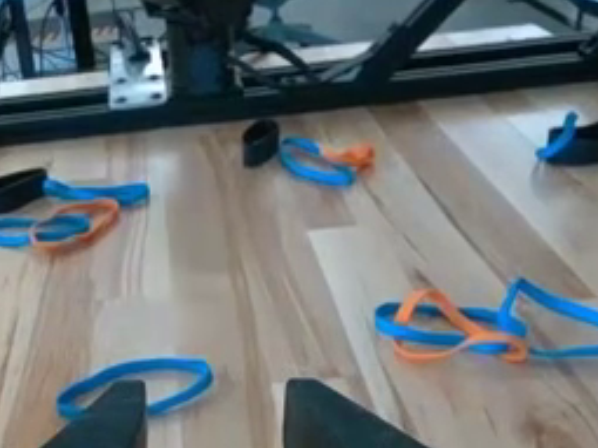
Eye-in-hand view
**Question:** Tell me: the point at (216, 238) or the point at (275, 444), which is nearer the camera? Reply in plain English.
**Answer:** Depth-wise, of the point at (216, 238) and the point at (275, 444), the nearer is the point at (275, 444).

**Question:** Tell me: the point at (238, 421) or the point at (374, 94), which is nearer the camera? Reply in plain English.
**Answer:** Depth-wise, of the point at (238, 421) and the point at (374, 94), the nearer is the point at (238, 421).

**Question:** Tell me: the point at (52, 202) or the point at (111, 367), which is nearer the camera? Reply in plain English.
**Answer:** Depth-wise, of the point at (52, 202) and the point at (111, 367), the nearer is the point at (111, 367).

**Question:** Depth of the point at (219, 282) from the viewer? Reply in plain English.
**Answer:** From the viewpoint of this photo, the point at (219, 282) is 442 mm away.

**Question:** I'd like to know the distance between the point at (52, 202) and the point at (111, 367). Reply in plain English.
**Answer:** Between the point at (52, 202) and the point at (111, 367), the distance is 201 mm.

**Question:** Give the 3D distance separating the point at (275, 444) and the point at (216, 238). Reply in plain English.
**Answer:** Measured in 3D, the distance from the point at (275, 444) to the point at (216, 238) is 188 mm.

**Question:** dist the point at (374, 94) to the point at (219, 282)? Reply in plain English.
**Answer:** The Euclidean distance from the point at (374, 94) to the point at (219, 282) measures 301 mm.

